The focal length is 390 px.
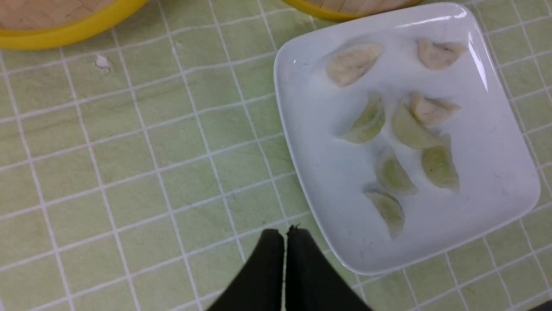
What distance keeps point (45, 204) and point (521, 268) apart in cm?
46.0

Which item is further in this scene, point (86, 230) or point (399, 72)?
point (399, 72)

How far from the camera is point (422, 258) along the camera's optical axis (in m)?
0.36

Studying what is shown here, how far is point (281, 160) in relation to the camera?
371 mm

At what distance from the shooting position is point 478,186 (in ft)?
1.32

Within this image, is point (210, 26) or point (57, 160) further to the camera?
point (210, 26)

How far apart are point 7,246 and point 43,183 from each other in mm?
57

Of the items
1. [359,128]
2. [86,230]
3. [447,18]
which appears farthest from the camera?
[447,18]

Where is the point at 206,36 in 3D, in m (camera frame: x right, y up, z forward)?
(-0.068, 0.120, 0.378)

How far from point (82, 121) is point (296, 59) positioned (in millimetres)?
203

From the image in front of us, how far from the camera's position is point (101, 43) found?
1.180 feet

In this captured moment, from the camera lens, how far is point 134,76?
1.181 feet

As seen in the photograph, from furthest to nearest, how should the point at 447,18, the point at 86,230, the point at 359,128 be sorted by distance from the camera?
1. the point at 447,18
2. the point at 359,128
3. the point at 86,230

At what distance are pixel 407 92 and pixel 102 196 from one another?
0.31 m

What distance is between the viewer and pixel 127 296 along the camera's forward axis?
33.0cm

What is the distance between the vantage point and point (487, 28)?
1.449 ft

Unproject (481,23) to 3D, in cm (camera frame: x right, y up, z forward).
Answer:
(23.0, 15.5, 44.1)

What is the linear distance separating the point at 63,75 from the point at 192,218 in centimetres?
17.2

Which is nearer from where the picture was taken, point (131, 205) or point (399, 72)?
point (131, 205)

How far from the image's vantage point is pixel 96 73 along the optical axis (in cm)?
35.5

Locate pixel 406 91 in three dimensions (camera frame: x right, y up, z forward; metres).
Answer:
(0.133, 0.072, 0.404)

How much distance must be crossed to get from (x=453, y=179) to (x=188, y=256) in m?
0.26

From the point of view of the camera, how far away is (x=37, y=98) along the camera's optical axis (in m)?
0.34
